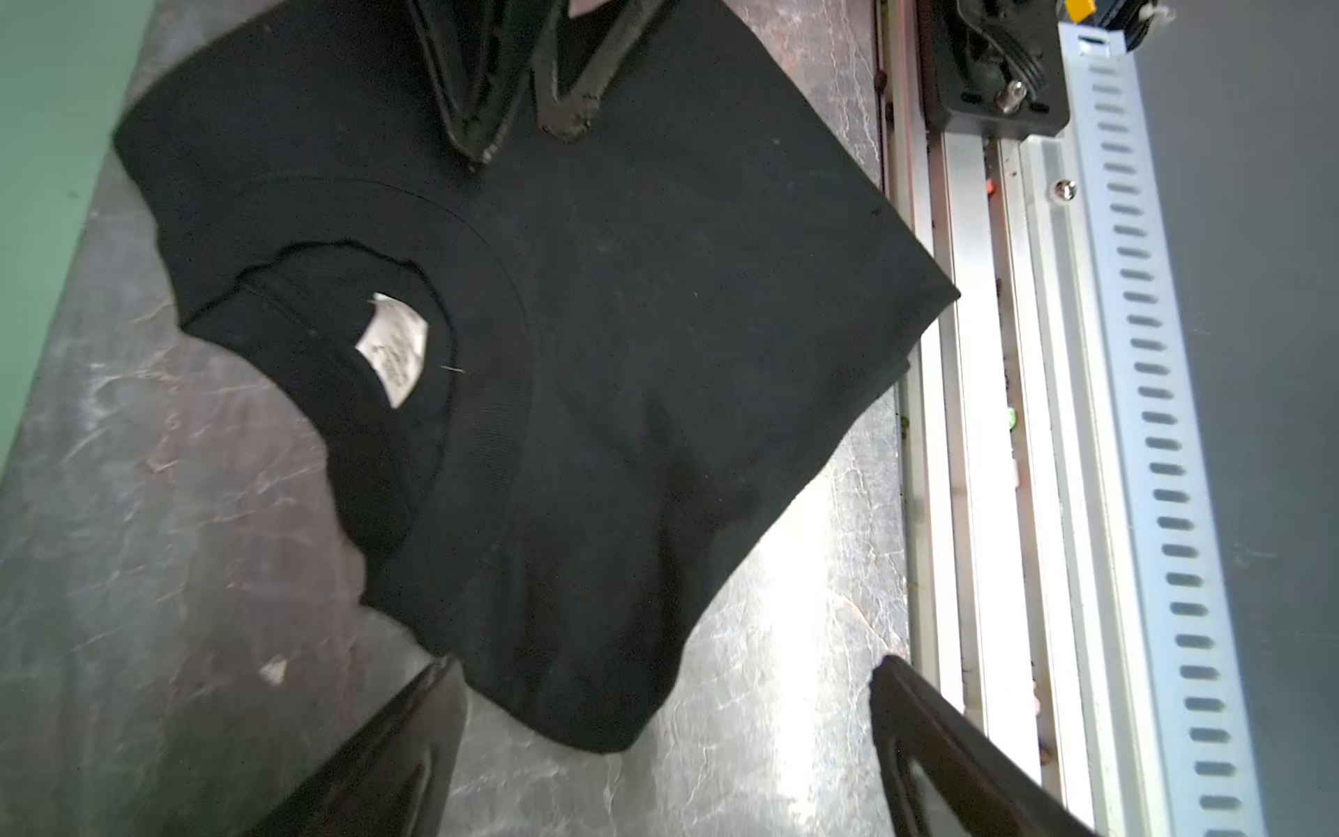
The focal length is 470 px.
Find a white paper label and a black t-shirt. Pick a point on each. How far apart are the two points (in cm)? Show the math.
White paper label: pixel (392, 344), depth ≈ 18.5 cm
Black t-shirt: pixel (579, 344), depth ≈ 19.5 cm
Offset in the image plane ≈ 7.2 cm
Depth offset = 19.5 - 18.5 = 1.0 cm
Total distance = √(offset in the image plane² + depth offset²) = √(7.2² + 1.0²) = 7.3 cm
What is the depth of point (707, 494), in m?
0.187
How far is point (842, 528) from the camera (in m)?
0.192
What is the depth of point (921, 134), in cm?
23.5
